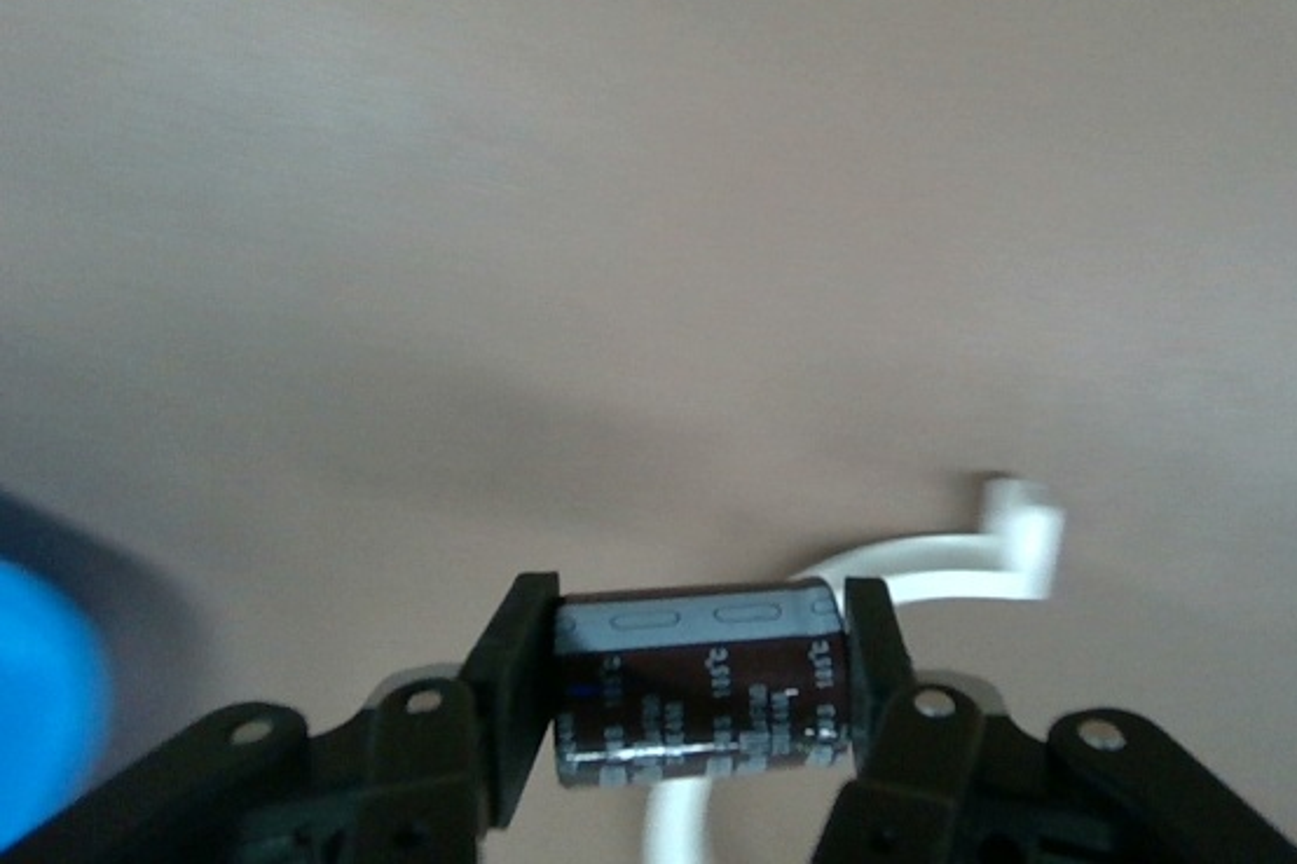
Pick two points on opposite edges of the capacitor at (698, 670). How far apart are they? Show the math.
Physical size ≈ 2.7 cm
Endpoints: (694, 590), (705, 775)
Apparent size = √((705 - 694)² + (775 - 590)²) = 185 px
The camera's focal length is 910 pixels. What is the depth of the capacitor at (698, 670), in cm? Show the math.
Depth = focal length × physical size / apparent size = 910 × 2.7 / 185 = 13.3 cm
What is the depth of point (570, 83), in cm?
25.2
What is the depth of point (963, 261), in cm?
25.2
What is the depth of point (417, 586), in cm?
25.7
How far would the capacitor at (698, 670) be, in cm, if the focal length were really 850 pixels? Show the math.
Depth = focal length × physical size / apparent size = 850 × 2.7 / 185 = 12.4 cm
